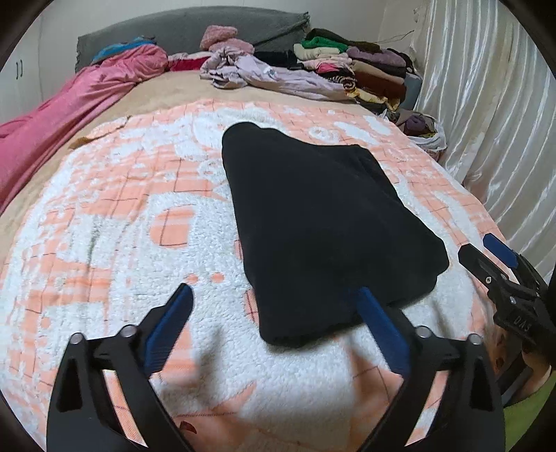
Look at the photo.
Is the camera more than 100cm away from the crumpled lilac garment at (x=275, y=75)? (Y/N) N
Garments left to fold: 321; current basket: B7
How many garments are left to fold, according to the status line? 321 garments
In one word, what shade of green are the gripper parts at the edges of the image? Black
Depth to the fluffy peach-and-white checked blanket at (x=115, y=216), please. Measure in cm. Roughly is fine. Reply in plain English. The distance from the camera to the fluffy peach-and-white checked blanket at (x=115, y=216) is 20cm.
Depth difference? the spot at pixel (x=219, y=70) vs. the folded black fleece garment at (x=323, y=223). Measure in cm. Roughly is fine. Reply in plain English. Along the optical axis, the spot at pixel (x=219, y=70) is offset behind the folded black fleece garment at (x=323, y=223) by 52cm.
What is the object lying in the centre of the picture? It is a folded piece of black fabric, apparently a garment.
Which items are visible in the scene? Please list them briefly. Checked blanket, black folded fabric, other garments, curtains, black gripper parts
